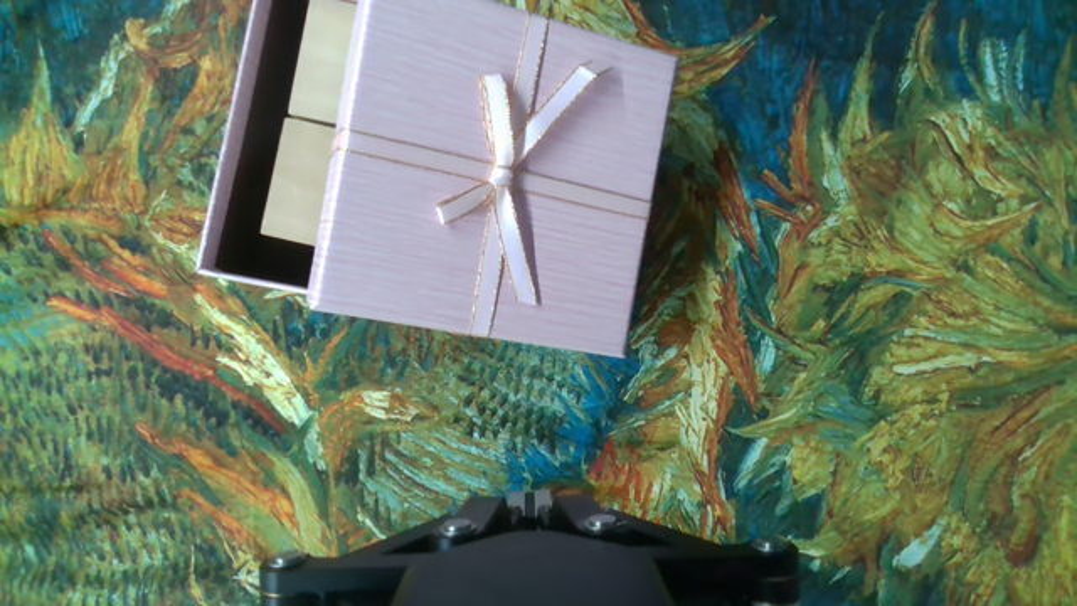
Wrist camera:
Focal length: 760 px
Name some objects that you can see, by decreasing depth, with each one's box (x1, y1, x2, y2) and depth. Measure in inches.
1. cream rectangular block: [289, 0, 357, 125]; 14.5 in
2. cream rectangular block: [261, 118, 335, 246]; 14.4 in
3. pink gift box lid: [310, 0, 676, 355]; 13.1 in

